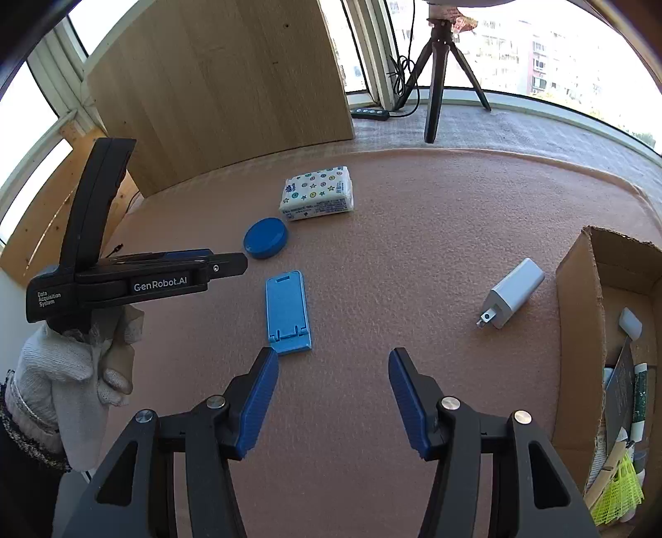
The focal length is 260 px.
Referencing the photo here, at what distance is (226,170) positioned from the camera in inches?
16.00

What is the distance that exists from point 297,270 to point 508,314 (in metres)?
0.182

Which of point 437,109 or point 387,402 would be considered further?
point 437,109

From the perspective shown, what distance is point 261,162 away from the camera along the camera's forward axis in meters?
0.382

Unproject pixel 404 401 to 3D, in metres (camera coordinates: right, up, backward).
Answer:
(0.028, -0.044, -0.089)

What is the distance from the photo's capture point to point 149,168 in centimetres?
43.0

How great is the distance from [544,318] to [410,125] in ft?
1.102

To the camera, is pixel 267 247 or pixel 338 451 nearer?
pixel 338 451

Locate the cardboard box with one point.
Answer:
(579, 298)

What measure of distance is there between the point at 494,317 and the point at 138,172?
0.718 m

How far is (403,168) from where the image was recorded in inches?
10.86

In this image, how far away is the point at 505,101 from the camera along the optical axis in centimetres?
30.2

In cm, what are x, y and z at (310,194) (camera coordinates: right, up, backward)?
(-2.2, 9.6, -25.1)

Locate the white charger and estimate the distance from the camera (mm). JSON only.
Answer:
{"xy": [513, 298], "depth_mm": 140}

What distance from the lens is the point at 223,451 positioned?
0.198ft

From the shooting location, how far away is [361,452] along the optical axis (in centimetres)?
15.3

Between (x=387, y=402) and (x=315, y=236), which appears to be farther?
(x=315, y=236)

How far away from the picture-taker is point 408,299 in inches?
7.84

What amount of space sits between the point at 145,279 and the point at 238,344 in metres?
0.124
